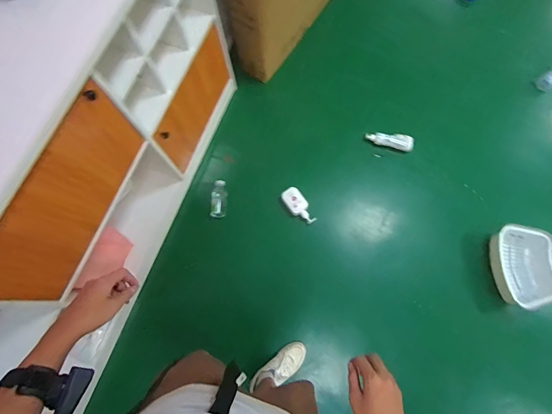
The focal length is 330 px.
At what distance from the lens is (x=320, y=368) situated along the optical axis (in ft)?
5.248

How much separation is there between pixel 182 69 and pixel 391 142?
1077mm

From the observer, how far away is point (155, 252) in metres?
1.626

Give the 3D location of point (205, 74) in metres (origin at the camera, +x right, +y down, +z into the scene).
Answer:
(-0.319, -0.611, 1.550)

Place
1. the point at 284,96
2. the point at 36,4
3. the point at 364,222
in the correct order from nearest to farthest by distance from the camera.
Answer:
the point at 36,4
the point at 364,222
the point at 284,96

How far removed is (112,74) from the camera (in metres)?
1.021

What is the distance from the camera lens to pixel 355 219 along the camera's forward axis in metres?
1.713

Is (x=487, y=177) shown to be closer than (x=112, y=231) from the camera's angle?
No

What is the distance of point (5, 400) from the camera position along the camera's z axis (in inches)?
17.75

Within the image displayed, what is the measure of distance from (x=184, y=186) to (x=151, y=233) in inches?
10.61

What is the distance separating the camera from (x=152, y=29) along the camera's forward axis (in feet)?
3.582

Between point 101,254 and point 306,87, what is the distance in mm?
1432

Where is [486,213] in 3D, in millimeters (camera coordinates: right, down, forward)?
(1191, 39, 1775)

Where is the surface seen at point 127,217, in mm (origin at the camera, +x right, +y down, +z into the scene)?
(-660, 46, 1529)

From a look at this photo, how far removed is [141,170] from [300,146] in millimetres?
861

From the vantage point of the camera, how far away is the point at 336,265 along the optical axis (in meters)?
1.747

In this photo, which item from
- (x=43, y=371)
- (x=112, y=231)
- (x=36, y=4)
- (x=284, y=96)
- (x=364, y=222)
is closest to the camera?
(x=43, y=371)

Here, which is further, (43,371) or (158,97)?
(158,97)

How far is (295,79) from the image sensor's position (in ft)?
6.615

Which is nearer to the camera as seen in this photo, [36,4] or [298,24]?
[36,4]

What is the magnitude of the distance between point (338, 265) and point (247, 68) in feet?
3.894

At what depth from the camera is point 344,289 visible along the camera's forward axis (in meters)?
1.704

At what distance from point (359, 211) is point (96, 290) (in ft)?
4.487
